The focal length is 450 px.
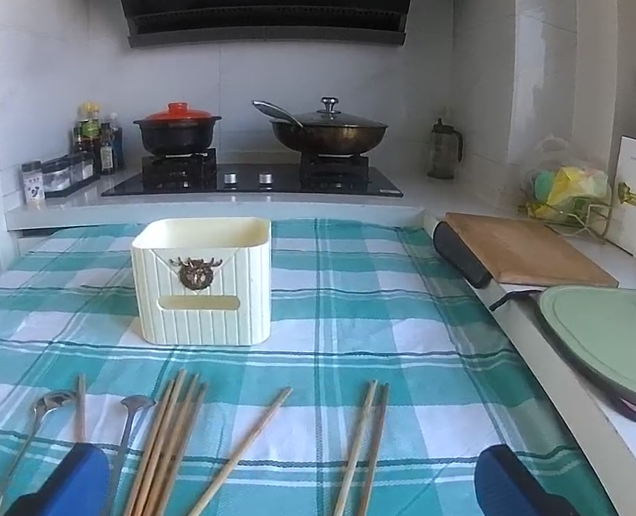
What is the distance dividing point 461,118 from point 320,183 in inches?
21.63

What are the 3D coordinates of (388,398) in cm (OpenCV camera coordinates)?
(7.3, 14.3, 43.7)

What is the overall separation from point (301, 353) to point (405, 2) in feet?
3.855

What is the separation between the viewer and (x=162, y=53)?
4.468 ft

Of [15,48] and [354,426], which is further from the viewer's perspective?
[15,48]

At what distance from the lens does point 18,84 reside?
94.1cm

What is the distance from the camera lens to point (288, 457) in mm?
356

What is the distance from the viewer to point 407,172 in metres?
1.478

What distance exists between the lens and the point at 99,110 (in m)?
1.399

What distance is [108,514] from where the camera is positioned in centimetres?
27.4

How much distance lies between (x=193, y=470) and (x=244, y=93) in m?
1.334

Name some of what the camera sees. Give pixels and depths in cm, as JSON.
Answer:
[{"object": "single angled stick", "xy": [225, 472], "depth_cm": 33.0}]

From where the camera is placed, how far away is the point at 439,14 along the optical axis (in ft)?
4.432

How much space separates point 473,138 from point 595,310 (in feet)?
2.860

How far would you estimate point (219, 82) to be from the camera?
1.414 m

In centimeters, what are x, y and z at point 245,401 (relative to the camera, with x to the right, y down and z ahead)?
(-7.2, 14.4, 42.7)

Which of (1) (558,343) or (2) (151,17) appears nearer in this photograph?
(1) (558,343)

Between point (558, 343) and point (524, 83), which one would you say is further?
point (524, 83)
